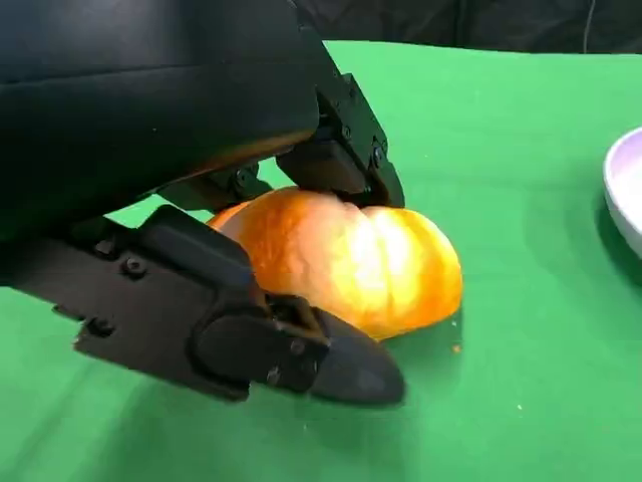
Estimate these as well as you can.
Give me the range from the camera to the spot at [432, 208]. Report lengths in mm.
234 millimetres
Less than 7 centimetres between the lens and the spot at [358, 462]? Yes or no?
No
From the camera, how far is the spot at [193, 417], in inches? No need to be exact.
6 inches
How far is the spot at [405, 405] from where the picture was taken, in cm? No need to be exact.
15 centimetres
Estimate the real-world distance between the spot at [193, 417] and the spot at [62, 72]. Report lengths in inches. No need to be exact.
5 inches
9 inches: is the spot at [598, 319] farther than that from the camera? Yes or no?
No
